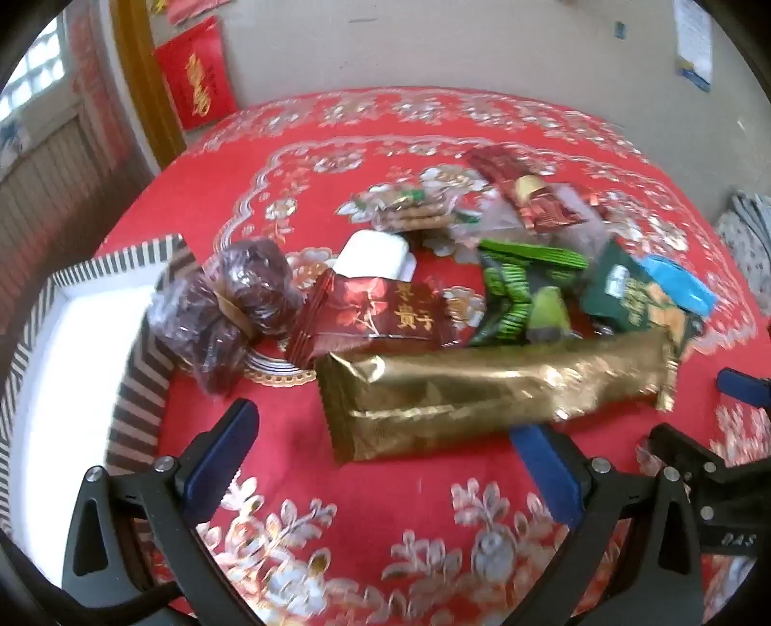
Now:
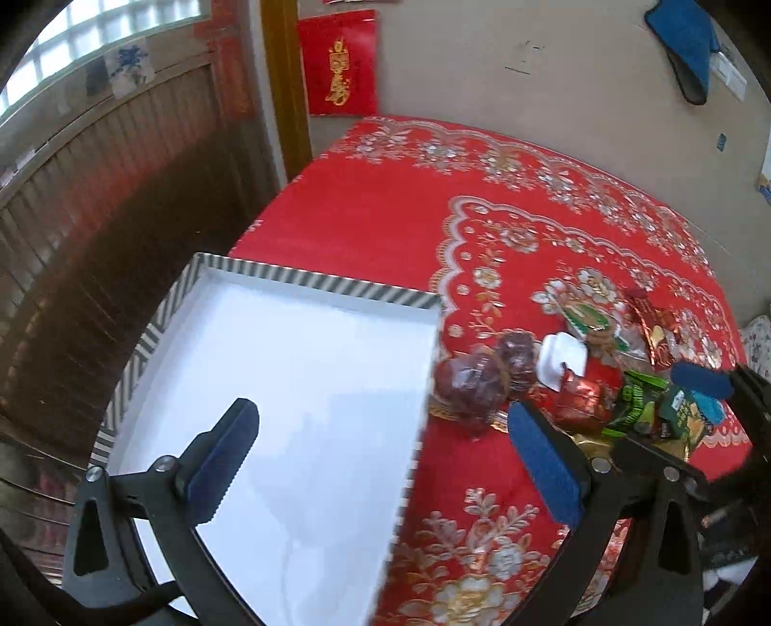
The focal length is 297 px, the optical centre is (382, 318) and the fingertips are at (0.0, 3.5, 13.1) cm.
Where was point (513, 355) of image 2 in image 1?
[228, 269]
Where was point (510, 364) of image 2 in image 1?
[228, 284]
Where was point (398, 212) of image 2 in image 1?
[213, 184]
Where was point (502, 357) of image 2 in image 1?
[223, 278]
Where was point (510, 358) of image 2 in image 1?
[228, 276]
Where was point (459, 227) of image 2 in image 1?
[269, 174]
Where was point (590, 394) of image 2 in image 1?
[365, 299]
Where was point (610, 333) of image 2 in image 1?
[434, 209]
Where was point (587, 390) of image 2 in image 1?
[360, 295]
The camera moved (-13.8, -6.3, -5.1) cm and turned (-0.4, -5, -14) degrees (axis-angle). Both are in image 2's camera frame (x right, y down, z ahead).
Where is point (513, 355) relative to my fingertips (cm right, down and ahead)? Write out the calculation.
Same point in image 1: (228, 269)
Lens distortion: too large to triangulate
Depth by eye: about 17.9 cm
Right of the camera: about 8.6 cm
Down from the camera: about 2.4 cm
From the fingertips = (right, down, depth) - fingertips = (8.6, 2.4, 17.9) - (0.0, 3.5, 13.1) = (8.6, -1.1, 4.8) cm
Between the fingers? no
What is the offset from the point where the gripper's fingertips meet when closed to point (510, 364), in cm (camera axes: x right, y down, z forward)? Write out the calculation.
Same point in image 1: (228, 284)
Lens distortion: too large to triangulate
Depth by eye: about 17.9 cm
Right of the camera: about 8.3 cm
Down from the camera: about 3.0 cm
From the fingertips = (right, down, depth) - fingertips = (8.3, 3.0, 17.9) - (0.0, 3.5, 13.1) = (8.3, -0.5, 4.8) cm
Between the fingers? no
